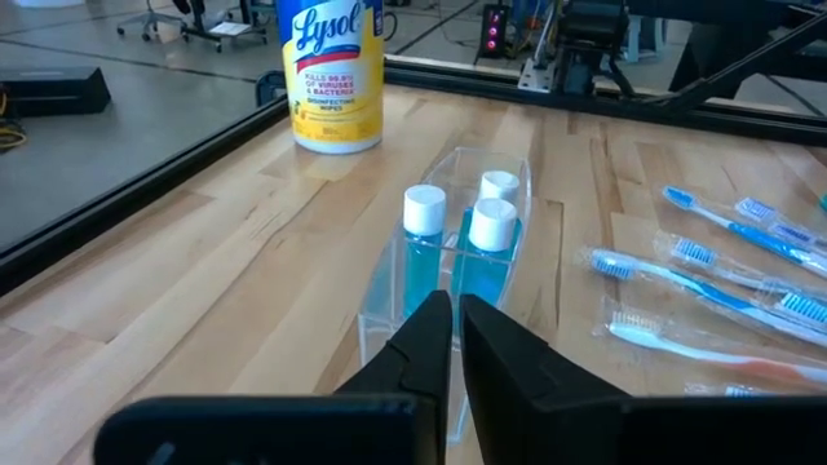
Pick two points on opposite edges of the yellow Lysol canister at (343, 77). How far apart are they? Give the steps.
Physical size ≈ 10.0 cm
Endpoints: (286, 77), (383, 77)
Apparent size = 383 - 286 = 97 px
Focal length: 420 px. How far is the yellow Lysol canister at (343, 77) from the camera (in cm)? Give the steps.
Distance from the camera = focal length * physical size / apparent size = 420 * 10.0 / 97 = 43.3 cm
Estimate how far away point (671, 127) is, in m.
0.596
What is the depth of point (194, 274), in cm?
30.4
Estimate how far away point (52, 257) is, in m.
0.303
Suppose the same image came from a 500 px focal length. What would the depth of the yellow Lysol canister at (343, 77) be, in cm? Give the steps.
Distance from the camera = focal length * physical size / apparent size = 500 * 10.0 / 97 = 51.5 cm
